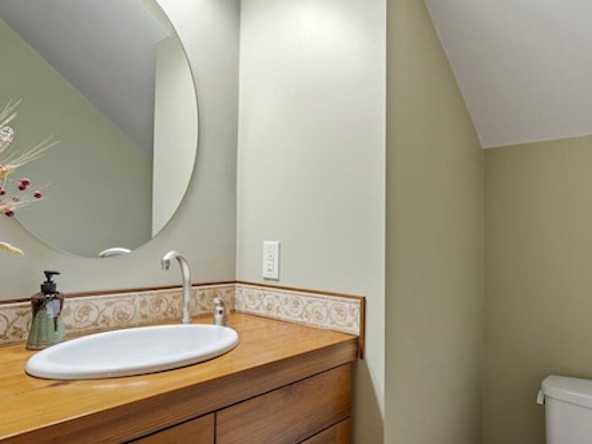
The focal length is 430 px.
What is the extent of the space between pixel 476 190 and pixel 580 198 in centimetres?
35

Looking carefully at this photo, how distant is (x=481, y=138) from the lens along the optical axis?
1.62 m

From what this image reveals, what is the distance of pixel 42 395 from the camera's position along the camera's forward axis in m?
0.79

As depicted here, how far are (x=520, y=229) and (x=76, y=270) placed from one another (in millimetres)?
1469

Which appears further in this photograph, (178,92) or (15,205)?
(178,92)

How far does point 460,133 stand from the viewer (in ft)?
4.91

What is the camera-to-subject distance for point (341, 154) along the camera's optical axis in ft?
4.09

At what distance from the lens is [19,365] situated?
0.96 m

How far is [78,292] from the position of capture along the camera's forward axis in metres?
1.23

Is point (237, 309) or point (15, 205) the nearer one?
point (15, 205)

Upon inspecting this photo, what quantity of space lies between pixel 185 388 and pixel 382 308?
1.78 feet

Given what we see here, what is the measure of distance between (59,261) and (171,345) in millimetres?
365

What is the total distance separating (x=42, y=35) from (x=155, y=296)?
2.54 ft

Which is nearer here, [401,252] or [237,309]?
[401,252]

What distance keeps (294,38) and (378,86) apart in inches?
16.2

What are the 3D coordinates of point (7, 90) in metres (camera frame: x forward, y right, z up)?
(1.17, -0.71, 0.33)

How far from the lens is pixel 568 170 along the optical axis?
1435 millimetres

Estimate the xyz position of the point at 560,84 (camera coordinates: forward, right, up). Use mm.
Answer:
(1321, 861, 447)

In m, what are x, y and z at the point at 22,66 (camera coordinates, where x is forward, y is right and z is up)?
(1.20, -0.69, 0.40)

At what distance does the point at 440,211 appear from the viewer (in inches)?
53.4

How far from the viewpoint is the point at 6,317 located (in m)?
1.12
